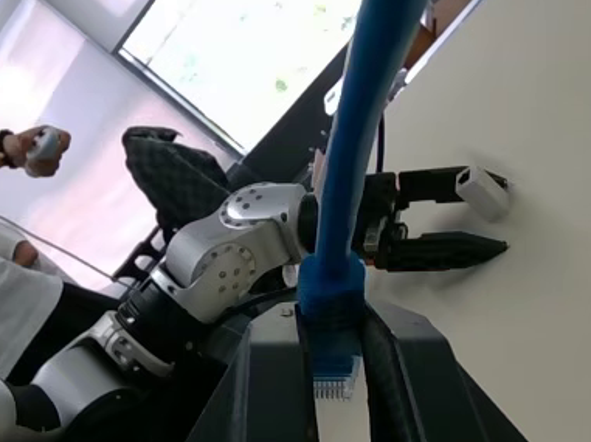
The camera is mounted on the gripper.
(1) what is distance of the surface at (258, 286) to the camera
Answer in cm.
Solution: Around 46.5 cm.
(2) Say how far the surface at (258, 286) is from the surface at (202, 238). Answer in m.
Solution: Around 0.069 m.
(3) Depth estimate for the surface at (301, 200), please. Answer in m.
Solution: Around 0.440 m.
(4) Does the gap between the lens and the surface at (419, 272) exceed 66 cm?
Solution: No.
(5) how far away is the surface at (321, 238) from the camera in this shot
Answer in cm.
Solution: Around 9.1 cm.
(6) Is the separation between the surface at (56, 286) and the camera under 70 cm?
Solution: No.
